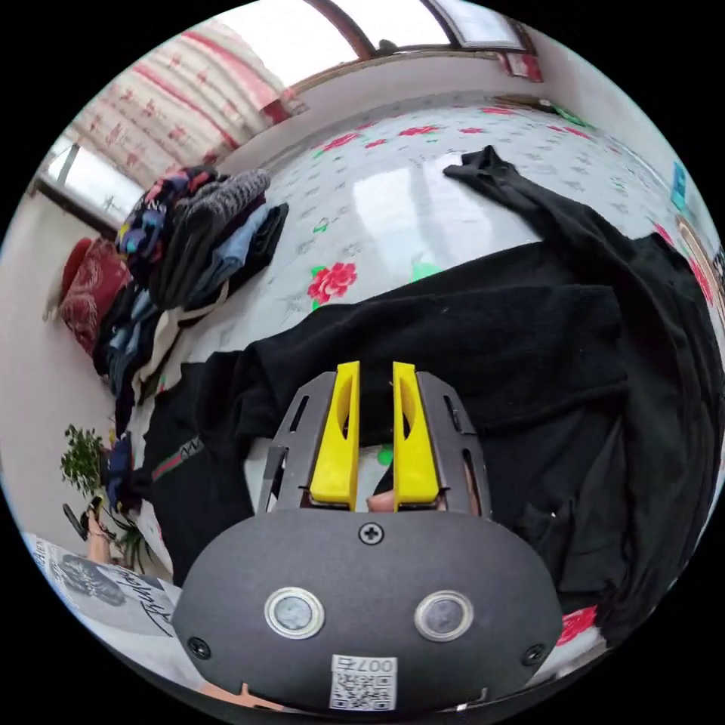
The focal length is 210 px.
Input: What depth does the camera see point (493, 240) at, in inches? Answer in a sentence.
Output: The camera sees point (493, 240) at a depth of 9in.
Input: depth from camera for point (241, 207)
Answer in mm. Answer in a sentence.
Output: The depth of point (241, 207) is 332mm.
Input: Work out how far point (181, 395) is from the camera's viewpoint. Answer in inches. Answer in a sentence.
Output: Relative to the camera, point (181, 395) sits at a depth of 14in.
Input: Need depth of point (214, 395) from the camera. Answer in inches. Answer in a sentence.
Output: Point (214, 395) has a depth from the camera of 10in.
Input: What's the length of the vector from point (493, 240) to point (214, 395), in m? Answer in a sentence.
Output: The straight-line distance between point (493, 240) and point (214, 395) is 0.45m.
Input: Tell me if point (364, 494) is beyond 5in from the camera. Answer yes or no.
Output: Yes.
